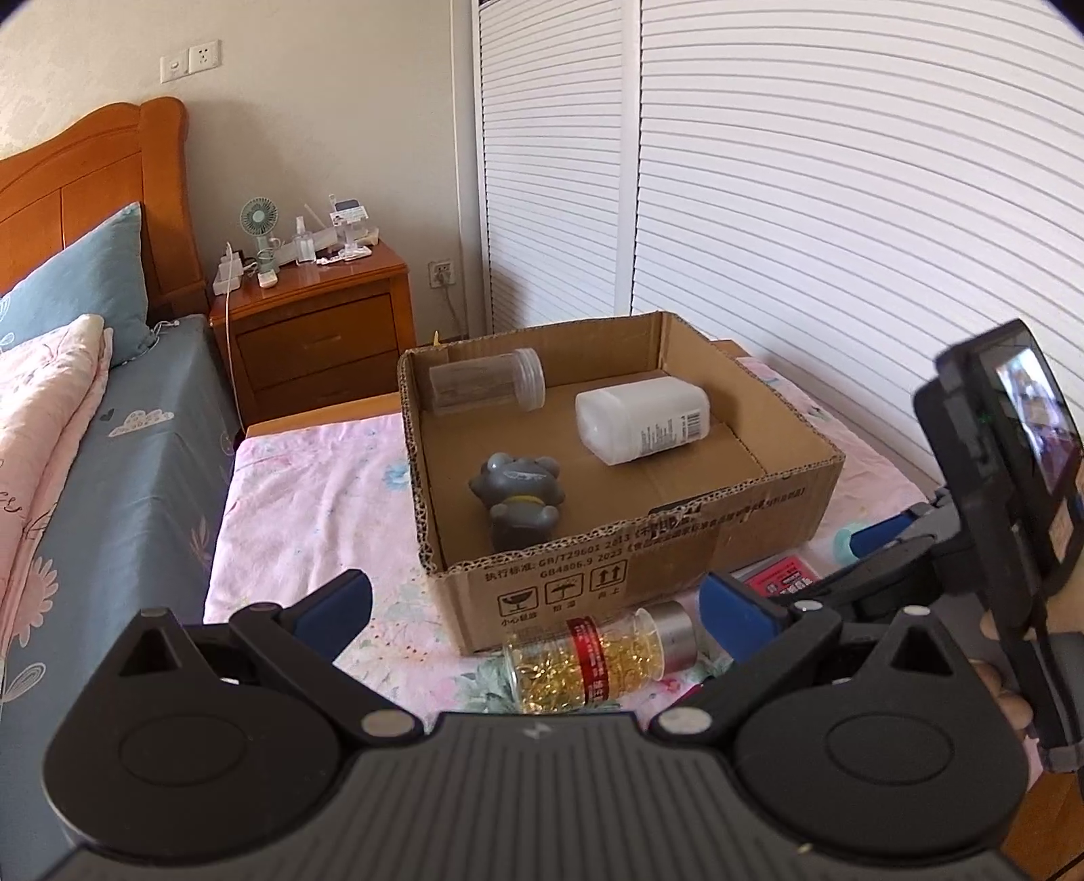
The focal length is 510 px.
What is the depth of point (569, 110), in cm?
85.2
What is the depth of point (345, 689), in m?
0.067
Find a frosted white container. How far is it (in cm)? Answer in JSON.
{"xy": [630, 420], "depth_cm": 34.0}
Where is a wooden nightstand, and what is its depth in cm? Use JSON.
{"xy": [322, 337], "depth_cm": 106.5}
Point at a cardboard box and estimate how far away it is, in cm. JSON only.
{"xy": [641, 527], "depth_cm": 23.7}
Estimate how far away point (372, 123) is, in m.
1.143
